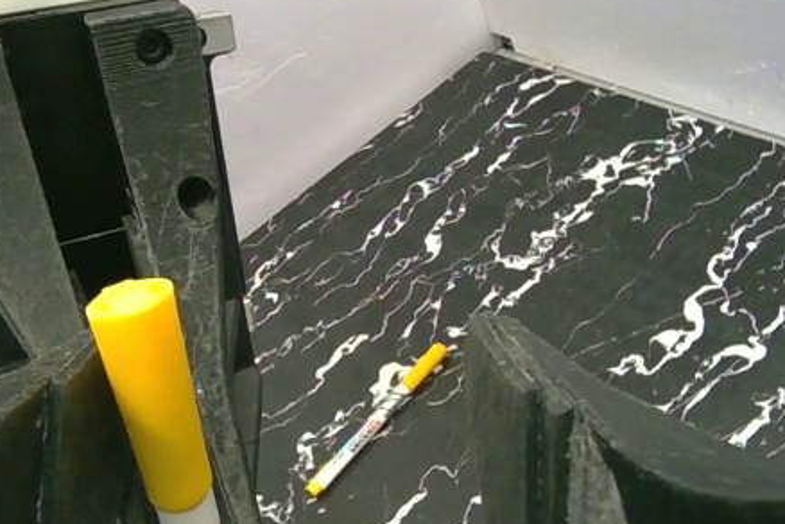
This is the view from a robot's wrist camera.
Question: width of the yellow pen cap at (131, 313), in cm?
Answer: 1.1 centimetres

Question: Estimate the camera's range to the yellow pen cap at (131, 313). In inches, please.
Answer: 4.3 inches

